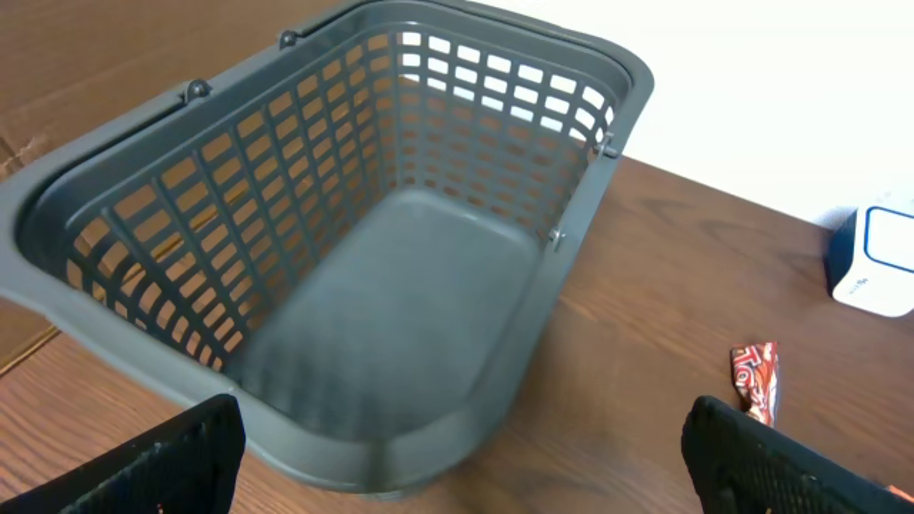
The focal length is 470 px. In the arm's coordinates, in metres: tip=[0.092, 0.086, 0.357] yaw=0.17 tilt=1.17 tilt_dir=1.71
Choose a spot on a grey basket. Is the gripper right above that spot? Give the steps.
Grey basket: pixel (614, 86)
Going straight down, the gripper lands: below the picture
Error right in the picture ≈ 0.152 m
Error up in the picture ≈ 0.364 m
Picture right, in the arm's axes = (cos(yaw), sin(yaw)) = (cos(0.17), sin(0.17)) = (0.986, 0.169)
Picture up, in the arm's axes = (-sin(yaw), cos(yaw)) = (-0.169, 0.986)
Move = error right · picture right + error up · picture up = 0.152 · (0.986, 0.169) + 0.364 · (-0.169, 0.986) = (0.088, 0.385) m
Target = tip + move = (0.092, 0.086) + (0.088, 0.385) = (0.180, 0.471) m
Distance to move = √(0.088² + 0.385²) = 0.395 m
Lined up (within 0.02 m)? 0.395 ≥ 0.02, so no
